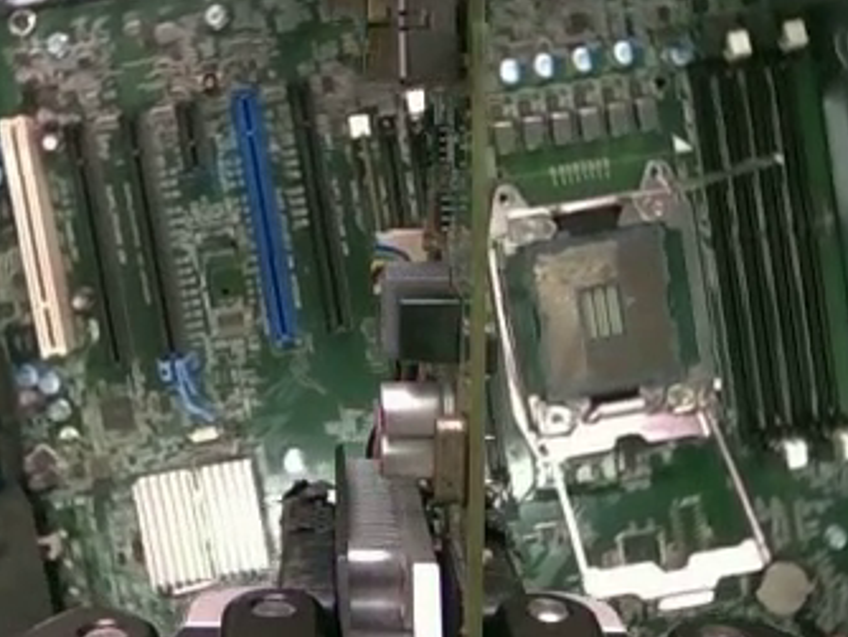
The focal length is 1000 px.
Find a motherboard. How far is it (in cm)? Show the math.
Location: (186, 189)
Endpoints: (20, 441), (830, 218)
Size in pixels = √((830 - 20)² + (441 - 218)²) = 840 px
True size ≈ 30.9 cm
Distance from the camera = focal length · true size / size in pixels = 1000 · 30.9 / 840 = 36.8 cm
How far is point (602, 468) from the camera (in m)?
0.37
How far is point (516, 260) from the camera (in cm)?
36.3
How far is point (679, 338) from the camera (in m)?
0.37
